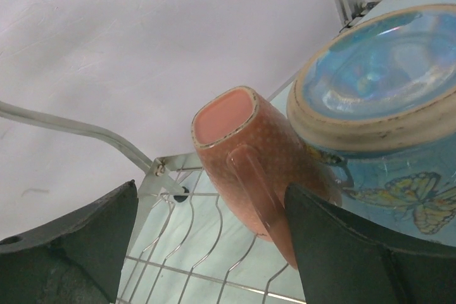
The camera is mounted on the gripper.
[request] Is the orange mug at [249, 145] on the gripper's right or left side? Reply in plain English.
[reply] right
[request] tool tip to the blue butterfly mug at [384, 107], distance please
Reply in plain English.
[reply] About 3 in straight-line.
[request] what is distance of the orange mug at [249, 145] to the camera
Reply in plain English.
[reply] I'd say 6 in.
